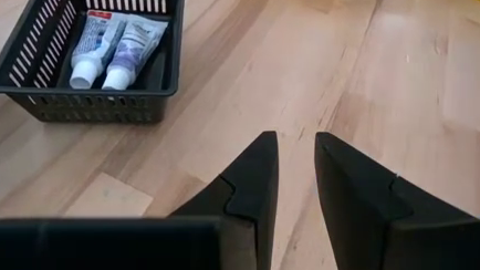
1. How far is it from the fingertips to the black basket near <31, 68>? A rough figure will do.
23 cm
